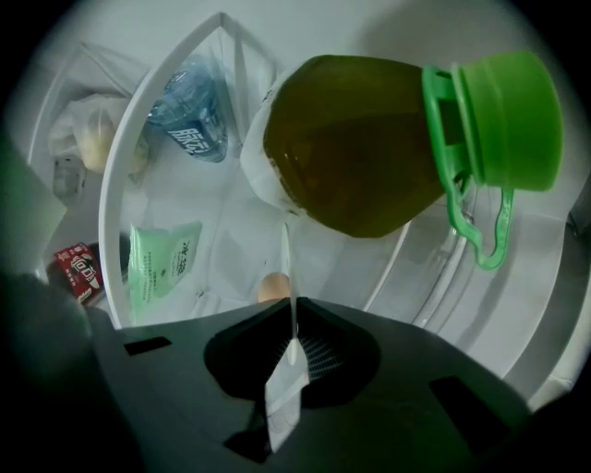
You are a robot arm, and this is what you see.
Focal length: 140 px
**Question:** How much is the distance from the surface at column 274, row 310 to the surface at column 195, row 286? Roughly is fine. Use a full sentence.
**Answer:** The direct distance between the surface at column 274, row 310 and the surface at column 195, row 286 works out to 364 mm.

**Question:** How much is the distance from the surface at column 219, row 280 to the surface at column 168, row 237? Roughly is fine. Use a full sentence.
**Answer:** The direct distance between the surface at column 219, row 280 and the surface at column 168, row 237 works out to 253 mm.

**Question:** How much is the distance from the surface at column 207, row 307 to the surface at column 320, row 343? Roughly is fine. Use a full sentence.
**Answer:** The direct distance between the surface at column 207, row 307 and the surface at column 320, row 343 works out to 343 mm.

